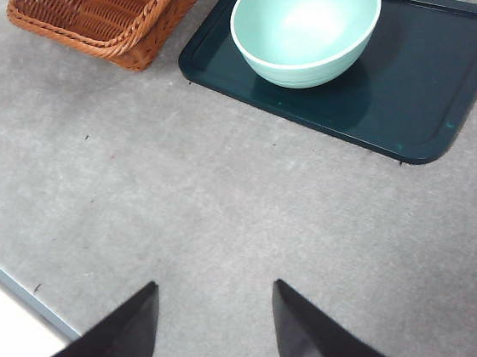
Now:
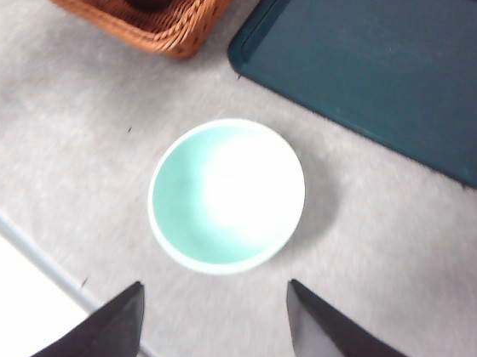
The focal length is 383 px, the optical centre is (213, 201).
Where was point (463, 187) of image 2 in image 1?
[400, 162]
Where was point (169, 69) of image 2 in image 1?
[125, 80]
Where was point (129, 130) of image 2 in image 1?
[86, 138]
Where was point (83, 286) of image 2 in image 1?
[35, 292]
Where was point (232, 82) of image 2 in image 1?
[184, 87]
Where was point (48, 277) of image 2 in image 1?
[1, 285]
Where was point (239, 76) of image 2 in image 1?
[190, 82]
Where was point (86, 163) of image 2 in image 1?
[43, 171]
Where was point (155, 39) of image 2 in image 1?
[106, 46]
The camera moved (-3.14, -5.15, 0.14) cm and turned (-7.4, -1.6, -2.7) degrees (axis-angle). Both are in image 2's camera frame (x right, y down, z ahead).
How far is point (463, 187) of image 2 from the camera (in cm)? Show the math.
Same point in image 1: (400, 162)
Lens distortion: small
Without the rotation = (400, 162) rotated by (7.4, 1.6, 2.7) degrees = (420, 120)
Parallax in y = 120 - 187 = -67 px
Pixels from centre = 120 - 201 = -81 px
Depth = (focal length · move down - pixels from centre · move ahead) / parallax = (383 · (-5.15) - (-81) · 0.14) / (-67) = (-1972.45 - (-11.34)) / (-67) = -1961.11 / (-67) = 29.3 cm
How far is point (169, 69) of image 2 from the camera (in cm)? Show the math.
Same point in image 1: (125, 80)
Lens distortion: small
Without the rotation = (125, 80) rotated by (7.4, 1.6, 2.7) degrees = (139, 20)
Parallax in y = 20 - 69 = -49 px
Pixels from centre = 20 - 201 = -181 px
Depth = (focal length · move down - pixels from centre · move ahead) / parallax = (383 · (-5.15) - (-181) · 0.14) / (-49) = (-1972.45 - (-25.34)) / (-49) = -1947.11 / (-49) = 39.7 cm
